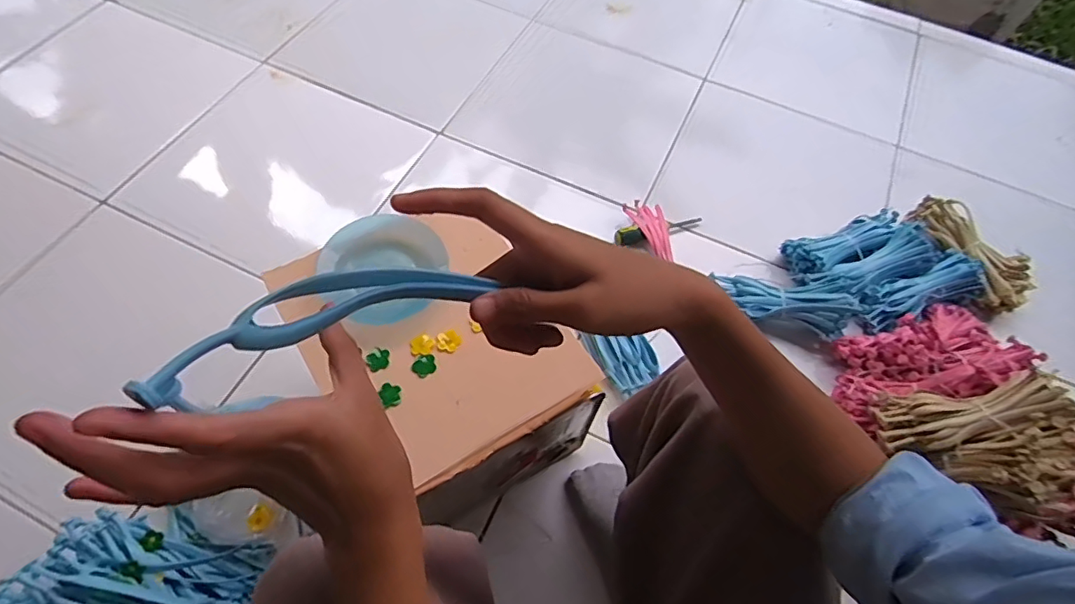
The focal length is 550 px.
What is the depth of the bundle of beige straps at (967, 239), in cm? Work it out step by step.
Edges: (929, 195), (1021, 305)
Real size ≈ 24.0 cm
Size in pixels = √((1021 - 929)² + (305 - 195)²) = 143 px
Distance = focal length · real size / size in pixels = 550 · 24.0 / 143 = 92.3 cm
